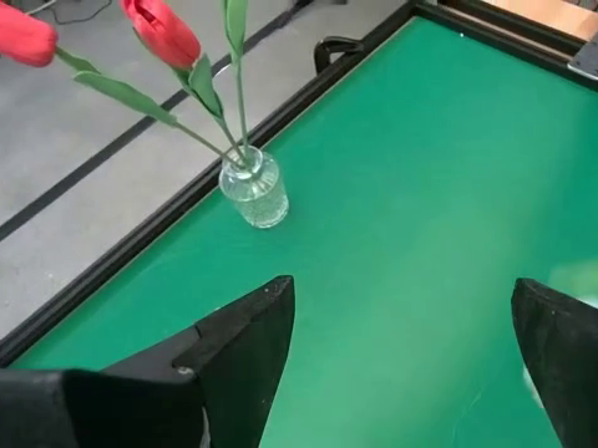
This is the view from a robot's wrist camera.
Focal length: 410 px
Is the green leaf @ <111, 87> less than 680 millimeters from where the fingers end? Answer in JSON.
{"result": true}
Is the far-centre vase less than 300 millimeters from where the fingers end? Answer in JSON.
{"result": false}
